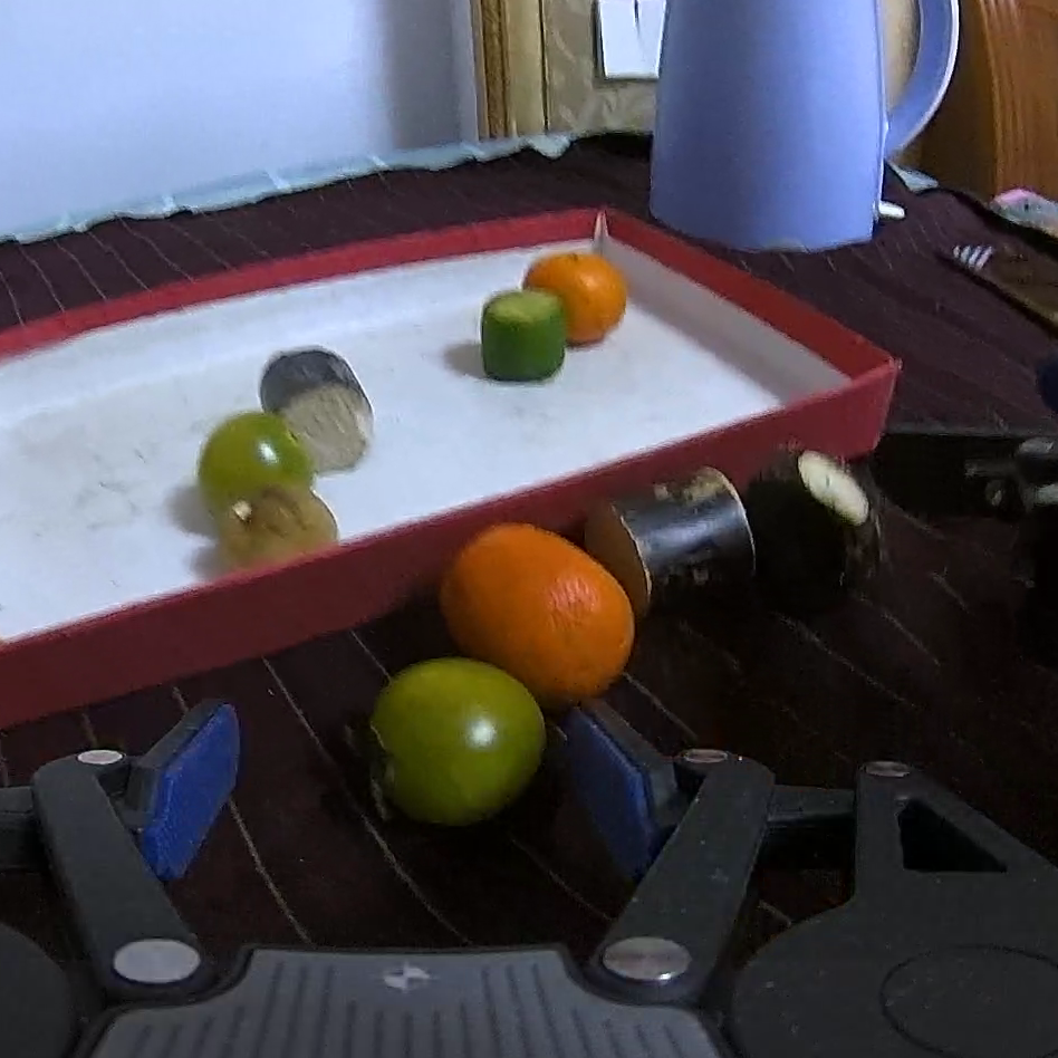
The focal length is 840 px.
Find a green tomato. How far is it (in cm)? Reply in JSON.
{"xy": [458, 731], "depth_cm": 15.3}
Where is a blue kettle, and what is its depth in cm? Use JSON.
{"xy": [775, 127], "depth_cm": 40.1}
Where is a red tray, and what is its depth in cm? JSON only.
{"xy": [36, 480], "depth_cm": 28.0}
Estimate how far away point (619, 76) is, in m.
0.779
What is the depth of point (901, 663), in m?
0.182
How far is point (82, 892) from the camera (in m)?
0.069
